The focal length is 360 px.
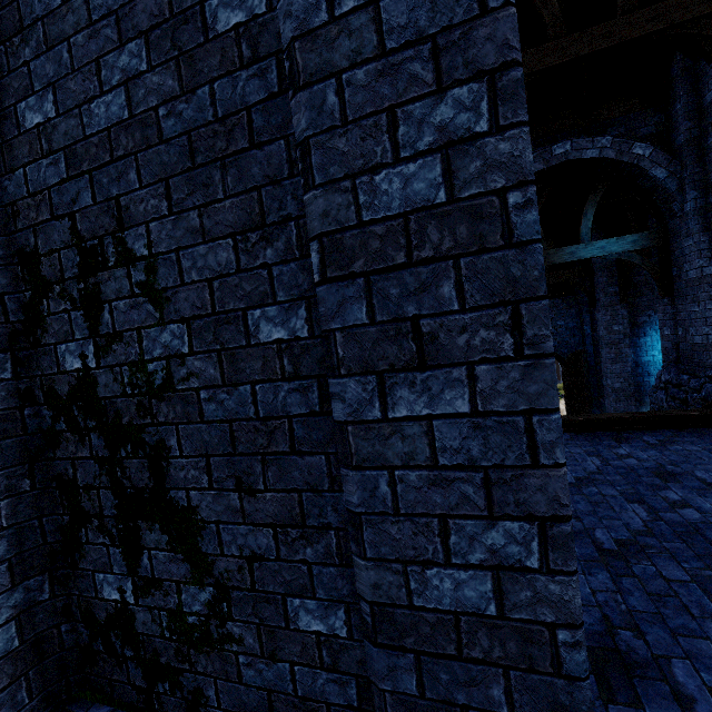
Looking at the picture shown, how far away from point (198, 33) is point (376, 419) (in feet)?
7.00

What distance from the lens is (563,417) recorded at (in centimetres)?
684

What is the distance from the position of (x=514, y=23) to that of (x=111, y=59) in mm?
2166

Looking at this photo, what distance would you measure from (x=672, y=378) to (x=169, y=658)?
446 inches

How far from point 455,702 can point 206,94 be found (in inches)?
116

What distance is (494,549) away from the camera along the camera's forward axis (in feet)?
4.18

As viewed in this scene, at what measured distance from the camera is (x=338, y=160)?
52.7 inches

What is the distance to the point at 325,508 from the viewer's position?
1.81 m

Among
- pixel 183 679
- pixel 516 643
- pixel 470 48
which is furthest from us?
pixel 183 679

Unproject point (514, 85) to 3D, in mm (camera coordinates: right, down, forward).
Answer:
(505, -863, 1135)

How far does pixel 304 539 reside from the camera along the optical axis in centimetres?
186

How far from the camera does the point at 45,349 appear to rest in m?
2.39

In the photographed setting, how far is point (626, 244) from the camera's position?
9.10 meters

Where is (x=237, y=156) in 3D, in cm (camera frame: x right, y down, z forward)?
(-60, -101, 180)

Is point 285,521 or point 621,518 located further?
point 621,518

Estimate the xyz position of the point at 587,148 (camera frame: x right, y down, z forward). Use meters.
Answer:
(5.50, -4.92, 8.45)

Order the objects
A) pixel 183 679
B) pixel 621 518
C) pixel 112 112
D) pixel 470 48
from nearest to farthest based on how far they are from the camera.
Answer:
pixel 470 48, pixel 112 112, pixel 183 679, pixel 621 518

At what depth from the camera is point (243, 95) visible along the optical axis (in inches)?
69.5

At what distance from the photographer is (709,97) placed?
7230mm

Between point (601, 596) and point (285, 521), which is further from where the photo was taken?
point (601, 596)

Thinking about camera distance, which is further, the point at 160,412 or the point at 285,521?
the point at 160,412

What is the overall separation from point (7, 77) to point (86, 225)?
1.16 m

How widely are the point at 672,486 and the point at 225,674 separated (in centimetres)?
505
